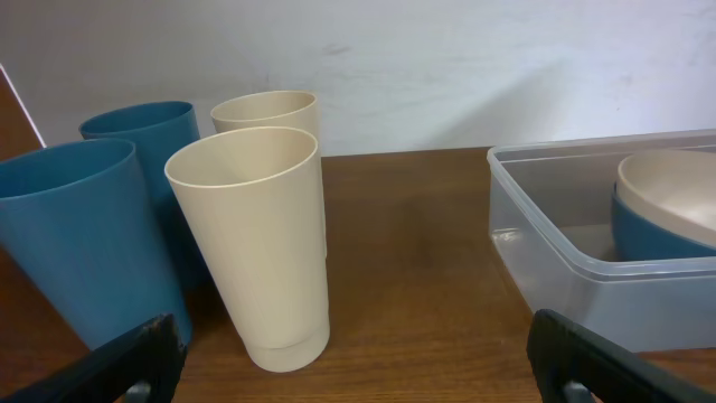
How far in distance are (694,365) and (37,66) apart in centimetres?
87.0

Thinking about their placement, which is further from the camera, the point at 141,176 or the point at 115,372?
the point at 141,176

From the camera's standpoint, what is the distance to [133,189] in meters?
0.23

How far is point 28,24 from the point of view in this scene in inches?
20.97

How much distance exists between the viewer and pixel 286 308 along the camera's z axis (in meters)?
0.24

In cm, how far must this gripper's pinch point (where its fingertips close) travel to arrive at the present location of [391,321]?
22.9

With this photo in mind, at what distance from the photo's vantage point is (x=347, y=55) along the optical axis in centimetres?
55.5

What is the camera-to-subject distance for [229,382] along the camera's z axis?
272 millimetres

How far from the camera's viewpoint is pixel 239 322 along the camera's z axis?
0.25 metres

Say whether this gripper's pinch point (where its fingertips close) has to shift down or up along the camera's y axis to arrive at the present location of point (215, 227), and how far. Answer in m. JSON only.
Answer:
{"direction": "up", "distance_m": 0.020}

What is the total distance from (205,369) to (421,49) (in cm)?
50.0

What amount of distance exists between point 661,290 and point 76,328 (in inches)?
15.10

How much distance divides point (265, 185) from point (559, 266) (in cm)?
19.9

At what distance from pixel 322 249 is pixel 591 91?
561mm

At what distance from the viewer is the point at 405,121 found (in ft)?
2.00

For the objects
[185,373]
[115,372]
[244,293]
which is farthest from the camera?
[185,373]

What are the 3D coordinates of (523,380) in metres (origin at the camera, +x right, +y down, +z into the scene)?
(0.117, 0.127, 0.258)

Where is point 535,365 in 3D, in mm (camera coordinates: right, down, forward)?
(46, 42, 94)

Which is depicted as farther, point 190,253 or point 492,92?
point 492,92

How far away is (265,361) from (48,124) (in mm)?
626

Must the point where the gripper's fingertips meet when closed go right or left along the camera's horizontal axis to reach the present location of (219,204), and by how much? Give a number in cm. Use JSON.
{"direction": "left", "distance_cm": 7.1}

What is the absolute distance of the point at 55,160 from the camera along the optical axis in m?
0.26

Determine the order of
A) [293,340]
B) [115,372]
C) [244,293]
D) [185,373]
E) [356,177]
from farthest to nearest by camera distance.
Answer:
[356,177]
[185,373]
[293,340]
[244,293]
[115,372]

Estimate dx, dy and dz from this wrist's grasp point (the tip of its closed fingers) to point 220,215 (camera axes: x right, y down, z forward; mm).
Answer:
(-72, -27, 96)

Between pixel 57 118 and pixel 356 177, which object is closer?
pixel 356 177

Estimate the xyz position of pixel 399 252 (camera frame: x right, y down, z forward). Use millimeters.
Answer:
(44, 53, 390)

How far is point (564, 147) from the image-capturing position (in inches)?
14.01
